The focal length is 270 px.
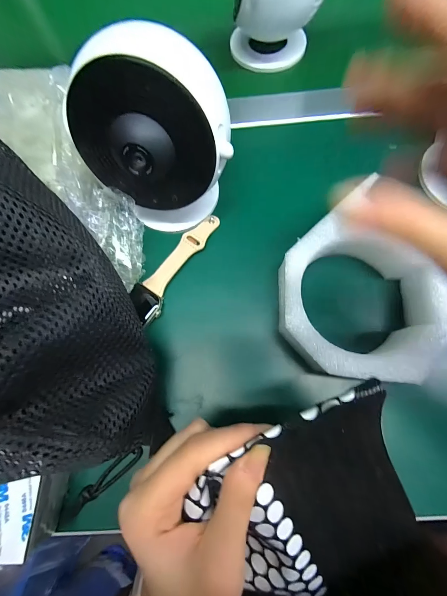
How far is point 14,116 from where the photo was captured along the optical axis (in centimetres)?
21.6

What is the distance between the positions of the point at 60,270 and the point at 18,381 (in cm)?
6.0

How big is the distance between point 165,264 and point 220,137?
107mm

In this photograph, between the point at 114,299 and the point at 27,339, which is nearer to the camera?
the point at 27,339

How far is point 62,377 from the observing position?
139mm

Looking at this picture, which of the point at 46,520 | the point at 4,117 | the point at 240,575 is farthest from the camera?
the point at 4,117

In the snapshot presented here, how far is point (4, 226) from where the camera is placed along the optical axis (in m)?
0.13

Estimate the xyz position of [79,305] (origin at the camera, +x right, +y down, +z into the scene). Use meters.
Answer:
(-0.077, 0.004, 0.143)

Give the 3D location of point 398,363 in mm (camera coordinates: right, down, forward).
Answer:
(115, 43, 175)

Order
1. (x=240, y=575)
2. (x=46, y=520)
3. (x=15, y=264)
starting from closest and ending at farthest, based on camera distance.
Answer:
(x=240, y=575) → (x=15, y=264) → (x=46, y=520)

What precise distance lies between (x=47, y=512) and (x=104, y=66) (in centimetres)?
26.1

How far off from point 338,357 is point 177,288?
0.14 metres

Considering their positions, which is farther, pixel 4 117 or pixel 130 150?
pixel 4 117

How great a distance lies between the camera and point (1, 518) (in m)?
0.16

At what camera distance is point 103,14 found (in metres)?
0.58

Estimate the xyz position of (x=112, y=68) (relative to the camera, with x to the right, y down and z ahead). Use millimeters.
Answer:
(-59, -121, 141)

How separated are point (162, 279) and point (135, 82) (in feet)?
0.43

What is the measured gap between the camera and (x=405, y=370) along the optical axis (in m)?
0.17

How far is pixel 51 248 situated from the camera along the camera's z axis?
144mm

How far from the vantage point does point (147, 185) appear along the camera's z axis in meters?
0.19

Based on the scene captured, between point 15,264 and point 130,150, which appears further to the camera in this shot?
point 130,150

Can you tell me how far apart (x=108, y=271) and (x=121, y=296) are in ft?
0.06

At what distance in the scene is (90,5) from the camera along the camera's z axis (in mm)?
563
